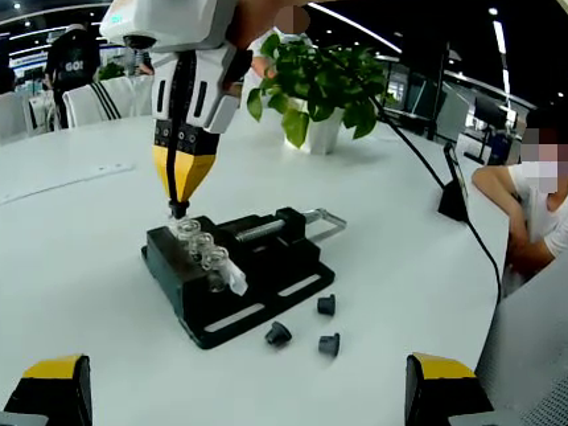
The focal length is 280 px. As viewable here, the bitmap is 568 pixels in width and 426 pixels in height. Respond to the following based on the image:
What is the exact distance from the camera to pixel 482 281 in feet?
1.05

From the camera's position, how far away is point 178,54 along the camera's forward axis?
187 mm

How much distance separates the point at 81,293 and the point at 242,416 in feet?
0.59

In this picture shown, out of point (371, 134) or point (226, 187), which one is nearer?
point (226, 187)

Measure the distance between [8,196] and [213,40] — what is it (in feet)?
1.56

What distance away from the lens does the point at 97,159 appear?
1.624ft

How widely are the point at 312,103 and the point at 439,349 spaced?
54.6 cm

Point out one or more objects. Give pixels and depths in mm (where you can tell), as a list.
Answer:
- potted plant (319, 86): 588 mm
- black cable (432, 172)
- seated person (530, 199)

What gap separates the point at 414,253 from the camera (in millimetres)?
354

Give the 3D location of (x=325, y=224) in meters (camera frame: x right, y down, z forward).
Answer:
(0.057, 0.015, 0.379)

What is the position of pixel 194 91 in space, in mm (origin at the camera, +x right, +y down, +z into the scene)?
(-64, -94, 192)

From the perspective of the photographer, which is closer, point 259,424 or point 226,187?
point 259,424

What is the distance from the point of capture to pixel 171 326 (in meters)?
0.20

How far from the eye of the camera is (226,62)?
180mm

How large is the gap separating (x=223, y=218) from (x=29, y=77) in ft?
19.73

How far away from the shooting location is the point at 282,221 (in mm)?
287

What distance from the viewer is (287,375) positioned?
17.6cm

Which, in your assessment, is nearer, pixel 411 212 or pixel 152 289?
pixel 152 289
